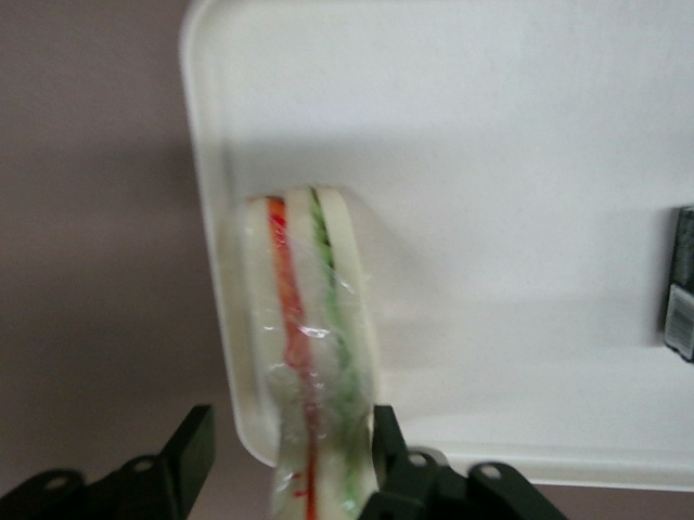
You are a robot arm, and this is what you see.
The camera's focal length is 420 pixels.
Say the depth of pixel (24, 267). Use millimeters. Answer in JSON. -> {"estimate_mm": 239}
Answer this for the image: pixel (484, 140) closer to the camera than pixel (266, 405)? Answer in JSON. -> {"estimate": true}
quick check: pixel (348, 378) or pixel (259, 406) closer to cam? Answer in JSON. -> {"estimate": "pixel (348, 378)"}
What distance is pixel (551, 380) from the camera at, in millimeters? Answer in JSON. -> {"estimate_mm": 235}
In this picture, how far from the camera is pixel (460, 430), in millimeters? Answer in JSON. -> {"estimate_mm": 252}
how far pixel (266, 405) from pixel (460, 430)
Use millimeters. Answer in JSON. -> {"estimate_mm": 118}
